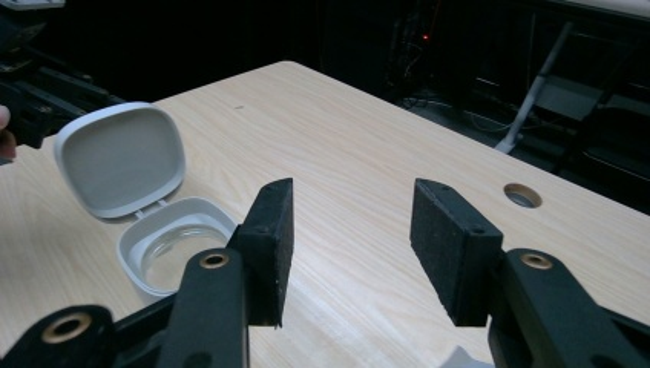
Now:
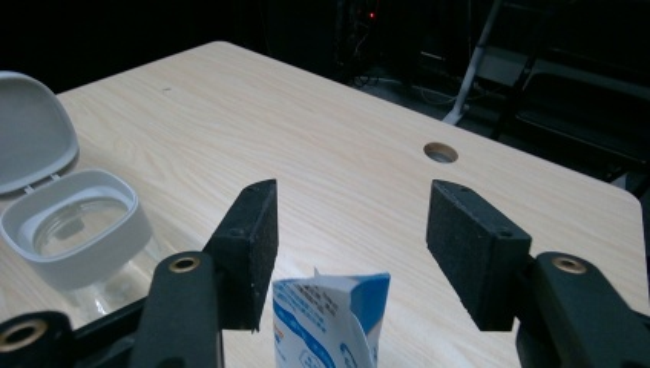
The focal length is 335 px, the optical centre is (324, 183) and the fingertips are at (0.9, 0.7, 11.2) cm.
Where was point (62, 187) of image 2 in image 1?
[167, 213]
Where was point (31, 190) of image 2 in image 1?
[142, 215]
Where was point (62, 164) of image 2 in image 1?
[168, 190]
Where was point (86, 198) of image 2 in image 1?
[187, 225]
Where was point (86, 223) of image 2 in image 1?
[187, 250]
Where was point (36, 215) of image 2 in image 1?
[143, 239]
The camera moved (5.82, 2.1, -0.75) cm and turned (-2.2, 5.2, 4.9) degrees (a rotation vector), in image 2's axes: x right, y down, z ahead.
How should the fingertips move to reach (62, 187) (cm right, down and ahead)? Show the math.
In image 1: (167, 213)
Lens distortion: small
With the camera's turn undone = (167, 213) rotated by (2.2, -5.2, -4.9) degrees = (132, 216)
Shift in x = 132 - 62 = 70 px
Pixels from centre = 132 - 324 = -192 px
Depth = (focal length × move right - pixels from centre × move ahead) / shift = (335 × 5.82 - (-192) × (-0.75)) / 70 = (1949.7 - 144) / 70 = 1805.7 / 70 = 25.8 cm
Right of the camera ≈ -20.4 cm
Down from the camera ≈ 0.3 cm
Offset = (right, down, depth) - fingertips = (-20.4, 0.3, 25.8) - (0.9, 0.7, 11.2) = (-21.3, -0.4, 14.6) cm
Between the fingers? no
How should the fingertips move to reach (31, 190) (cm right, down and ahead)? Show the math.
In image 1: (142, 215)
Lens distortion: small
With the camera's turn undone = (142, 215) rotated by (2.2, -5.2, -4.9) degrees = (104, 221)
Shift in x = 104 - 31 = 73 px
Pixels from centre = 104 - 324 = -220 px
Depth = (focal length × move right - pixels from centre × move ahead) / shift = (335 × 5.82 - (-220) × (-0.75)) / 73 = (1949.7 - 165) / 73 = 1784.7 / 73 = 24.4 cm
Right of the camera ≈ -21.6 cm
Down from the camera ≈ 0.5 cm
Offset = (right, down, depth) - fingertips = (-21.6, 0.5, 24.4) - (0.9, 0.7, 11.2) = (-22.5, -0.2, 13.2) cm
Between the fingers? no
